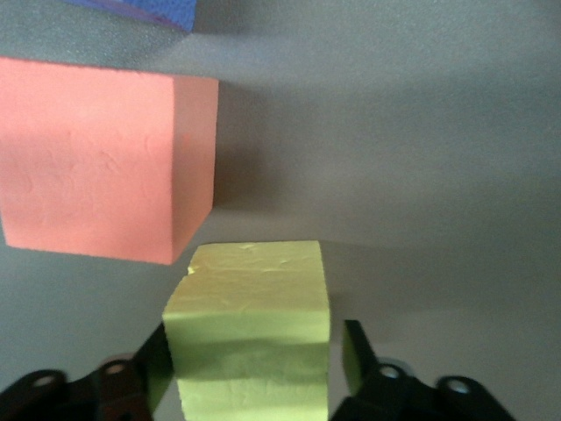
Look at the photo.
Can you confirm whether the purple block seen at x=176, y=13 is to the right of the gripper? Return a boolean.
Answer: false
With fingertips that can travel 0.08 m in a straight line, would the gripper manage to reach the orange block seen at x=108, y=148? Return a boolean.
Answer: false
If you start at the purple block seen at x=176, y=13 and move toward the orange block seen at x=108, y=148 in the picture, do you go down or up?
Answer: down
